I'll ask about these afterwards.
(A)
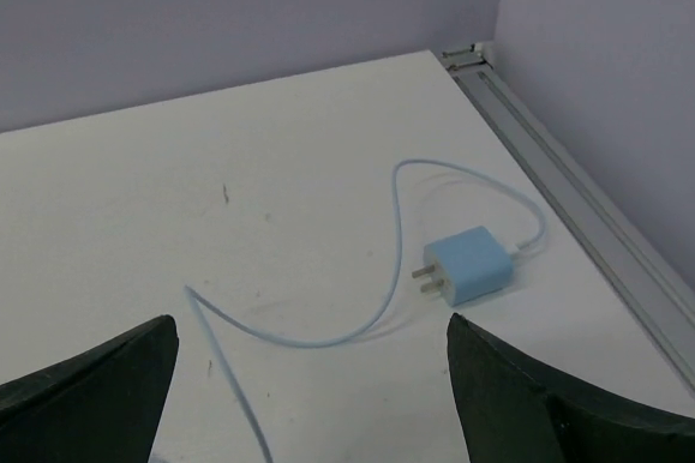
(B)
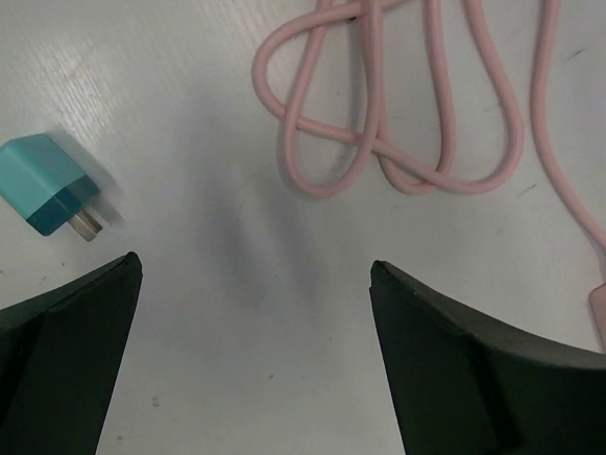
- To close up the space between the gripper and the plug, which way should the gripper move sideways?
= left
